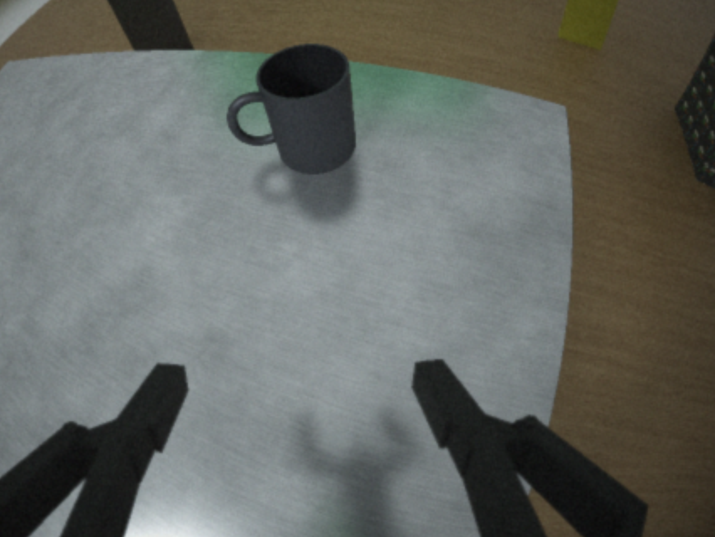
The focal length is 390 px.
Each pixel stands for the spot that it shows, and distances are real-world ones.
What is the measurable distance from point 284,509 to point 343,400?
0.305 feet

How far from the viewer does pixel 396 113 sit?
1.261ft

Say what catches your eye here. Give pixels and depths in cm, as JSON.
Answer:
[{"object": "mug", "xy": [304, 121], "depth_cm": 29.1}]

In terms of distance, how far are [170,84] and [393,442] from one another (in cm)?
48.7

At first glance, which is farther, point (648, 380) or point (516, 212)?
point (648, 380)

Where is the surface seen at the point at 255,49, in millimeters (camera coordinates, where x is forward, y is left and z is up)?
(1737, 501, 1135)

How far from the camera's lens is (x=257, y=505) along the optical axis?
0.241 metres

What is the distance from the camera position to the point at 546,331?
28.8 cm

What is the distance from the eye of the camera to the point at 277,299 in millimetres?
306

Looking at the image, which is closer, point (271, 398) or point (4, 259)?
point (271, 398)

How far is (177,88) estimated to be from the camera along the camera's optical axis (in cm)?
42.5

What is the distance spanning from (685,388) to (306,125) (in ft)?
4.921

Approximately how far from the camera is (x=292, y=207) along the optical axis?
0.341 m

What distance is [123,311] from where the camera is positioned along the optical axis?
0.995 ft

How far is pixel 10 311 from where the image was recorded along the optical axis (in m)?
0.301

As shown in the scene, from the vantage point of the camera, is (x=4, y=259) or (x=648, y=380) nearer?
(x=4, y=259)

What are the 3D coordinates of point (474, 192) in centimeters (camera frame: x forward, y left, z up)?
(34.1, -10.8, 6.7)

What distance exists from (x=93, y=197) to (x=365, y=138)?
30.9cm
